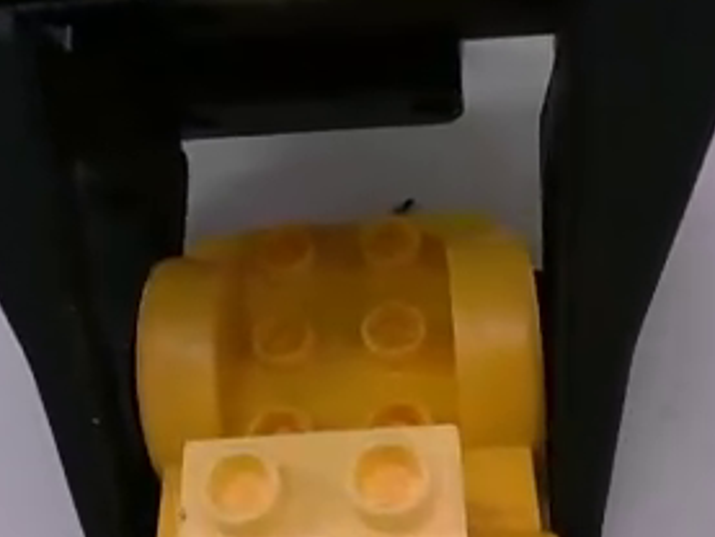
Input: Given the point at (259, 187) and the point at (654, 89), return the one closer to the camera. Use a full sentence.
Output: In the depth comparison of the point at (259, 187) and the point at (654, 89), the closer one is the point at (654, 89).
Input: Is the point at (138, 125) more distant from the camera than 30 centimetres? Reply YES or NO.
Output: NO.
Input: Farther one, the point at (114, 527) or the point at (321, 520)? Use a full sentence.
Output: Comparing the point at (321, 520) and the point at (114, 527), the more distant object is the point at (114, 527).
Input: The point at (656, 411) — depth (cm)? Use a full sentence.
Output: The range from the camera to the point at (656, 411) is 16.0 centimetres.
